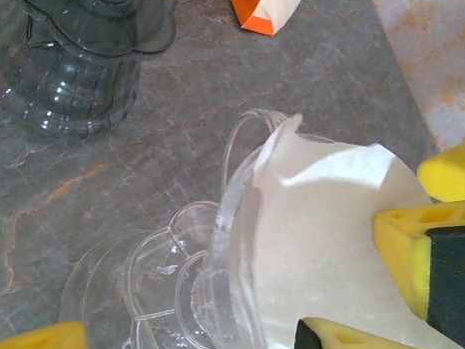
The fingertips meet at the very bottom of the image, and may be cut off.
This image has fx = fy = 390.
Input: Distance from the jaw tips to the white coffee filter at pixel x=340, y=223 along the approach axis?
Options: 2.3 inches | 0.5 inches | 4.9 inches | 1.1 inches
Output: 2.3 inches
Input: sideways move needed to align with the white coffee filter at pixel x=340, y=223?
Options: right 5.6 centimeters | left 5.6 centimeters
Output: right 5.6 centimeters
